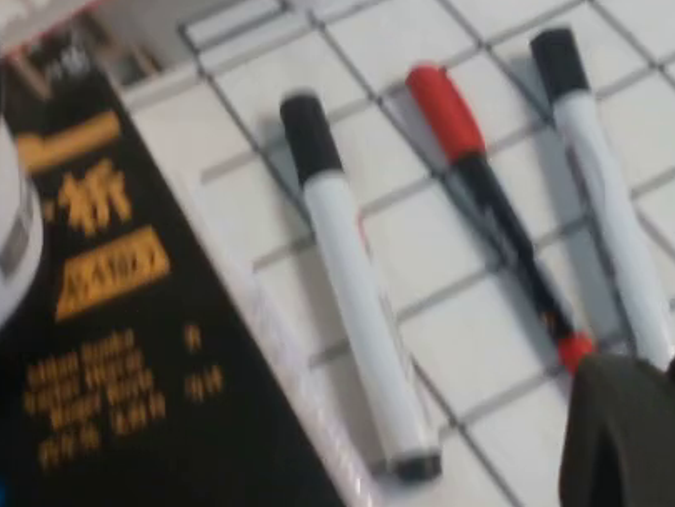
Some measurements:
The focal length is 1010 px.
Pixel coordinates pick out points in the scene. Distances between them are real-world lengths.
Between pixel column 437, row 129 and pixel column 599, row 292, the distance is 7.5cm.
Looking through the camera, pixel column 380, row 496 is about 28.9cm away.
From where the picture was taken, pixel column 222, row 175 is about 33.7cm away.
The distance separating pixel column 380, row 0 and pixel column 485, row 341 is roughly 13.8cm.
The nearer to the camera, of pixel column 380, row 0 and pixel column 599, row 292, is pixel column 599, row 292.
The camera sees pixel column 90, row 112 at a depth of 30.5cm.
